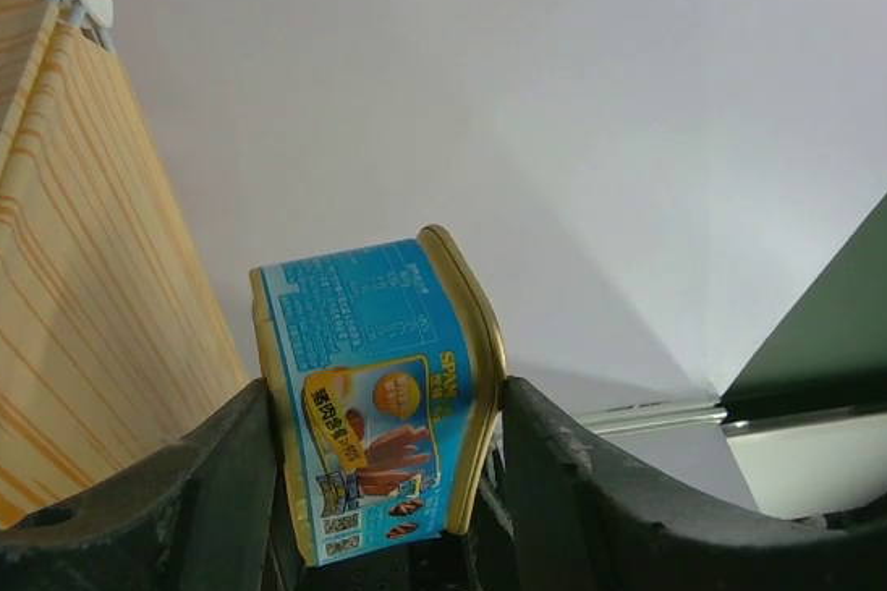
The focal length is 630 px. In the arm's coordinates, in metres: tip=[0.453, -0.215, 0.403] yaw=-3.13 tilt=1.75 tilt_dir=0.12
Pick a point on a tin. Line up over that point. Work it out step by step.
Tin: at (364, 395)
Where the gripper would land: (14, 450)
Gap right in the picture ≈ 0.009 m
Gap up in the picture ≈ -0.012 m (measured in the arm's xy plane; from this camera angle, the point appears above the landing spot)
Picture right, in the arm's axes = (cos(yaw), sin(yaw)) = (cos(-3.13), sin(-3.13)) = (-1.000, -0.012)
Picture up, in the arm's axes = (-sin(yaw), cos(yaw)) = (0.012, -1.000)
Move = gap right · picture right + gap up · picture up = 0.009 · (-1.000, -0.012) + (-0.012) · (0.012, -1.000) = (-0.009, 0.012) m
New position = tip + move = (0.453, -0.215) + (-0.009, 0.012) = (0.444, -0.203) m
Distance to move = √((-0.009)² + 0.012²) = 0.015 m
Lined up before the move (within 0.02 m)? 0.015 < 0.02, so yes
